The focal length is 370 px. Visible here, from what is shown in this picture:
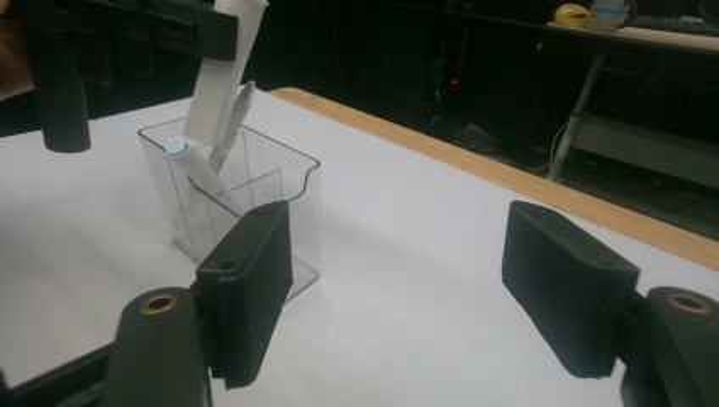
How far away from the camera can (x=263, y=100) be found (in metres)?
0.624

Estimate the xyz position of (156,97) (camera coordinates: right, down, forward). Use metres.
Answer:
(-0.484, -0.253, 0.876)

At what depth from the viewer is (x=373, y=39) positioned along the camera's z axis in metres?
1.505

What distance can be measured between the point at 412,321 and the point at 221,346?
211mm

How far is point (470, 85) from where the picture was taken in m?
1.943

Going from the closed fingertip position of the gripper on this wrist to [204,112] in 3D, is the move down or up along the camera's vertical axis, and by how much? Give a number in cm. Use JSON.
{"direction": "up", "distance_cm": 5.8}

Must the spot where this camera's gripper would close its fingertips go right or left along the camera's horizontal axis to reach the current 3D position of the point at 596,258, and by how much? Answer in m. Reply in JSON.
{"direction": "right", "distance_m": 0.031}

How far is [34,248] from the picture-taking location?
0.981 ft

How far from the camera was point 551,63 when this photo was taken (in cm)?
154.2

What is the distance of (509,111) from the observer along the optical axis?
1.792m

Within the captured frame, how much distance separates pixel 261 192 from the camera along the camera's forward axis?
260 mm

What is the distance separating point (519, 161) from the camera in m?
1.902

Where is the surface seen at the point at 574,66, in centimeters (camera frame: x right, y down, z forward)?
(86.7, -55.1, 148.0)

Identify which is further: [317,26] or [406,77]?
[406,77]

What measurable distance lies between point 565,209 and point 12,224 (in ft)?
1.817

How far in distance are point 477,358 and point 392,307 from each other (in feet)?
0.217

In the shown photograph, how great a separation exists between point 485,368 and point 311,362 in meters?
0.111

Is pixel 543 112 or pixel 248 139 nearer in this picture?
pixel 248 139

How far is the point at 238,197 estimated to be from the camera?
24.5 centimetres

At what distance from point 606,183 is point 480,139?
0.655 meters

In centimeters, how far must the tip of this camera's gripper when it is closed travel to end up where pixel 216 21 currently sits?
14.7

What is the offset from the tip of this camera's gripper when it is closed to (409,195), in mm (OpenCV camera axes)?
(45, -14, 287)

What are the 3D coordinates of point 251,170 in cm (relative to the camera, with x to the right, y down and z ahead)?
(-8.4, -2.5, 28.7)

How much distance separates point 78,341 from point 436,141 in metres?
0.482

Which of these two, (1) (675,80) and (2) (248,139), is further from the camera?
(1) (675,80)

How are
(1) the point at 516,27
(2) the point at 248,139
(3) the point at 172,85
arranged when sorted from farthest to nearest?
(1) the point at 516,27 → (3) the point at 172,85 → (2) the point at 248,139

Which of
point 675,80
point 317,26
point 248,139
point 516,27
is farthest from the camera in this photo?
point 675,80
